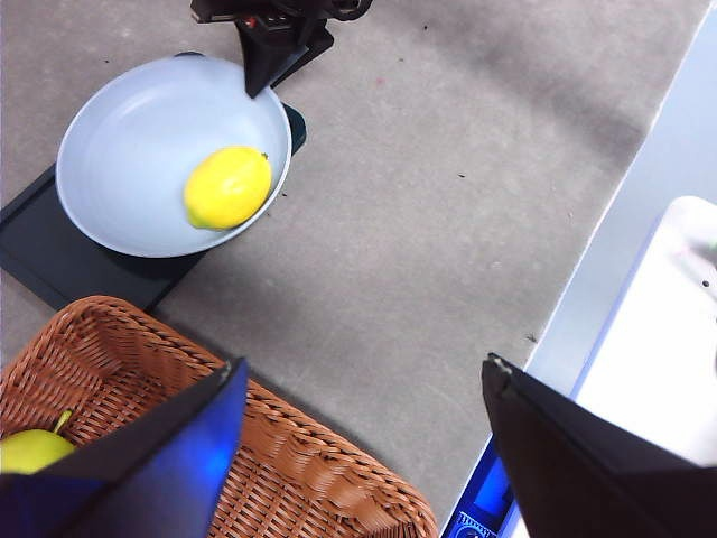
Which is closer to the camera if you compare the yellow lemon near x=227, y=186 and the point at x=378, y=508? The point at x=378, y=508
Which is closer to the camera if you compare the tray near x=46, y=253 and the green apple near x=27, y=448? The green apple
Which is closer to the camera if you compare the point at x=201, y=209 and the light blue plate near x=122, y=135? The point at x=201, y=209
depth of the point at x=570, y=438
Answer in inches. About 2.9 inches
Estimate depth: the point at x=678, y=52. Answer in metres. About 0.549 metres
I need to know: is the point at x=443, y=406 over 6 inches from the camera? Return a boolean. True
